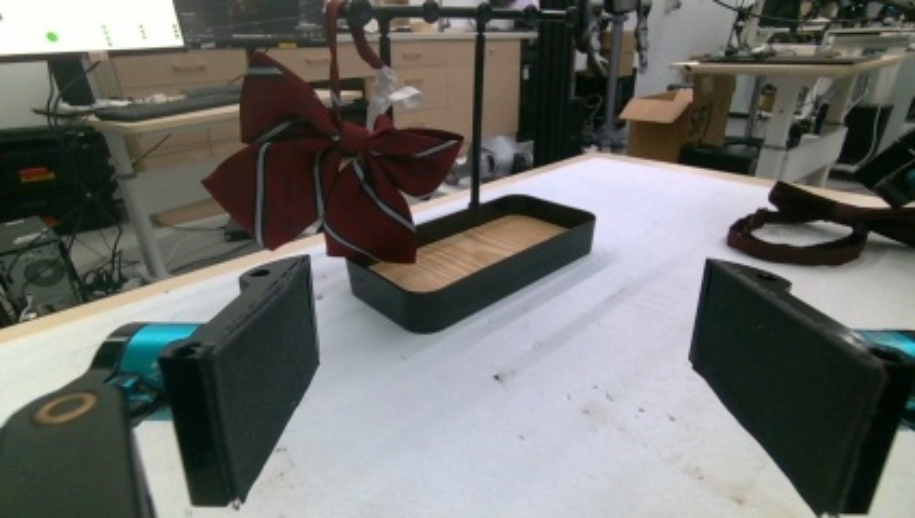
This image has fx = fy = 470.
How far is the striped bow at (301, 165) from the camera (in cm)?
28.4
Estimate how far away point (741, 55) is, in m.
2.017
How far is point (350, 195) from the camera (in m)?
0.293
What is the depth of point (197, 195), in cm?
172.0
